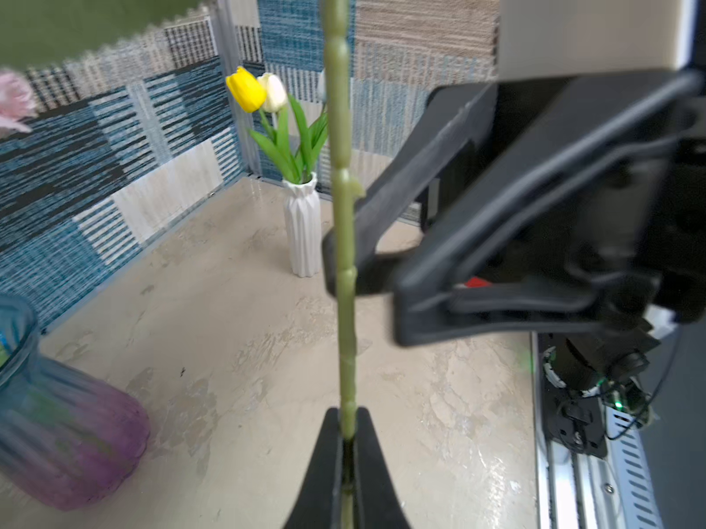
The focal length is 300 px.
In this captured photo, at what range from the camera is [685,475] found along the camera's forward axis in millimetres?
372

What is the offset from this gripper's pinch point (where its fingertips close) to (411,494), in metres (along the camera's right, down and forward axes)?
(0.067, 0.198, 0.249)

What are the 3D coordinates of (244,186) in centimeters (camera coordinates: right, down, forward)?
(-27.9, -18.8, 75.7)

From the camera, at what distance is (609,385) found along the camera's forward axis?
0.438m

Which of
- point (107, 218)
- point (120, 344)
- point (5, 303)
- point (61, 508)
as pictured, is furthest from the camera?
point (107, 218)

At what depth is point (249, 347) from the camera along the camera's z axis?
458mm

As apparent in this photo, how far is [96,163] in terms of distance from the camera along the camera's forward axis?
49.2 cm

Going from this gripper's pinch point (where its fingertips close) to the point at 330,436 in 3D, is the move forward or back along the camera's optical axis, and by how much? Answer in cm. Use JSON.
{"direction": "back", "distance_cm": 2.1}

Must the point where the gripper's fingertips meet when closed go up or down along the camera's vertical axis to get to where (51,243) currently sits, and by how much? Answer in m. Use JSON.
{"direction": "up", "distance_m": 0.080}

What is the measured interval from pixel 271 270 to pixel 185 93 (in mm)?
396

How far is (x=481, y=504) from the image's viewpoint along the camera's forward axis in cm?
34.4

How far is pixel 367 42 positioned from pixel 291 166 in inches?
12.21

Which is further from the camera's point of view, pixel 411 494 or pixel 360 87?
pixel 360 87

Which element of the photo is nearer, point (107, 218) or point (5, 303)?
point (5, 303)

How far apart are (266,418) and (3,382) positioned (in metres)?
0.254

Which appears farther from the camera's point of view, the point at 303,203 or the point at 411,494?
the point at 303,203

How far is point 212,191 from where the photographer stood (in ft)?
2.430

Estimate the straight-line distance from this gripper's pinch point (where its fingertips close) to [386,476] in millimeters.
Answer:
29

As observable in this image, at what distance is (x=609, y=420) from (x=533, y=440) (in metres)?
0.117

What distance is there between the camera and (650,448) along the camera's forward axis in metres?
0.390

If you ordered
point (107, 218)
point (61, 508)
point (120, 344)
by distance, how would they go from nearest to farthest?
point (61, 508), point (120, 344), point (107, 218)

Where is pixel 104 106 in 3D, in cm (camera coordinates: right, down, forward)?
(-41.1, -24.6, 48.2)

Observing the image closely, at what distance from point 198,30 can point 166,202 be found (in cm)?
33.9

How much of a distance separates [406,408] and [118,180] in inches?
23.98

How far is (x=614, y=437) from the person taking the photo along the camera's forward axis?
39.5 cm

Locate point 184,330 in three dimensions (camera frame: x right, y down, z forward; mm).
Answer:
(-268, 98, 472)

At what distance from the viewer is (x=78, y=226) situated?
1.618 feet
